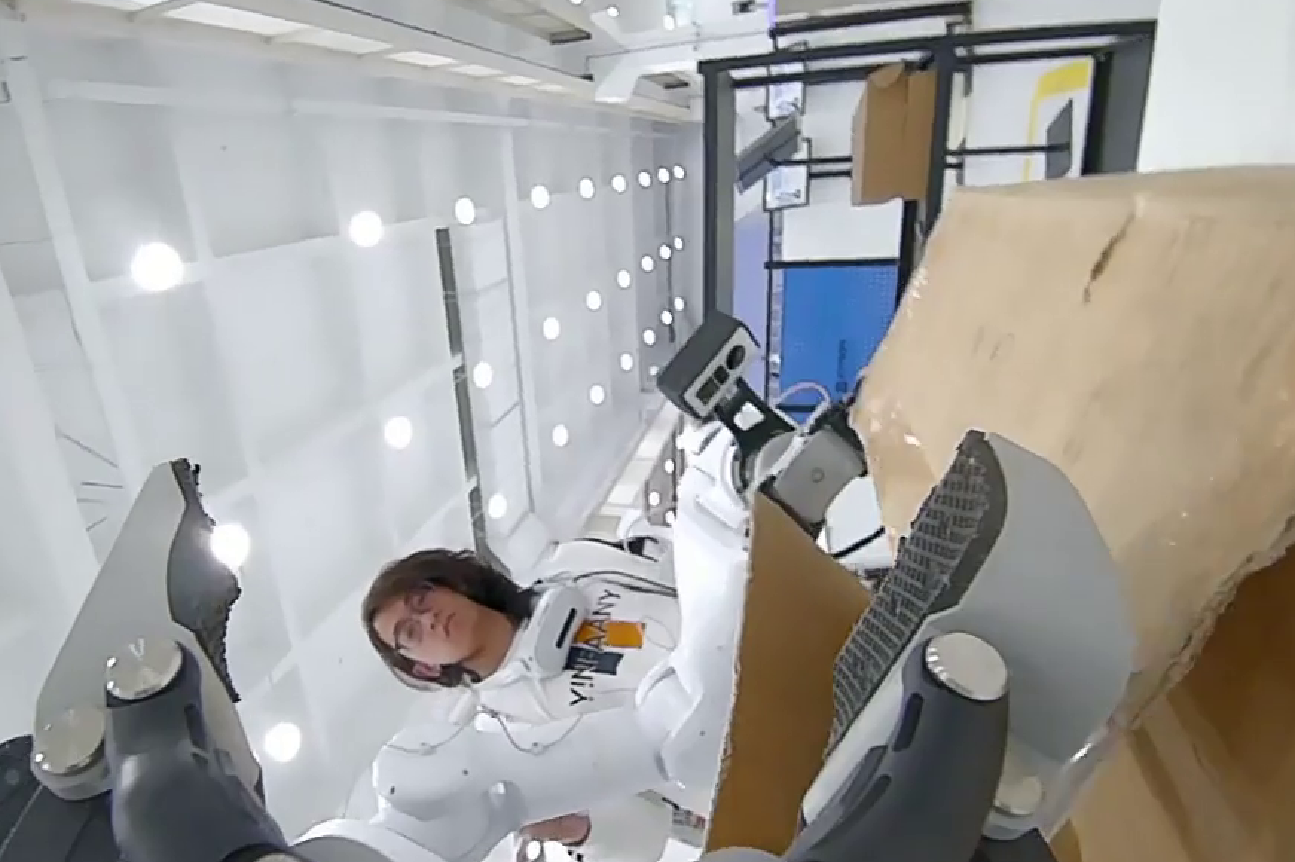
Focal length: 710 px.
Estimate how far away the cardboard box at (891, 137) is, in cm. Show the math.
True span ≈ 22.9 cm
Edges: (887, 199), (898, 64)
Apparent span = √((898 − 887)² + (199 − 64)²) = 135 px
Depth = focal length × true span / apparent span = 710 × 22.9 / 135 = 120.4 cm
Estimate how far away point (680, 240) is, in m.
6.71
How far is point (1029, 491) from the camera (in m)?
0.08
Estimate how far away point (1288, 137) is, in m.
0.30
